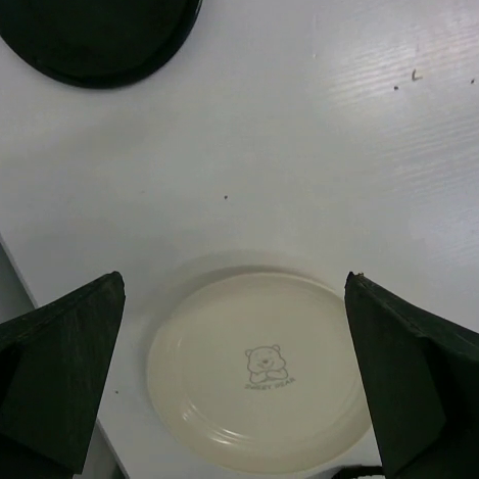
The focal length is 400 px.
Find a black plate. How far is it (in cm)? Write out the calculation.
Location: (87, 37)
Edge pixels: (3, 38), (185, 38)
Span in the image = 185 − 3 = 182 px
Actual span ≈ 12.2 cm
Distance from the camera = focal length × actual span / span in the image = 400 × 12.2 / 182 = 26.8 cm
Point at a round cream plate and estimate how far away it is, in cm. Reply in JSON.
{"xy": [254, 384], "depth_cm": 35.7}
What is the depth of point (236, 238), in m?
0.32
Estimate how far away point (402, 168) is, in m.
0.29
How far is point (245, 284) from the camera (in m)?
0.33
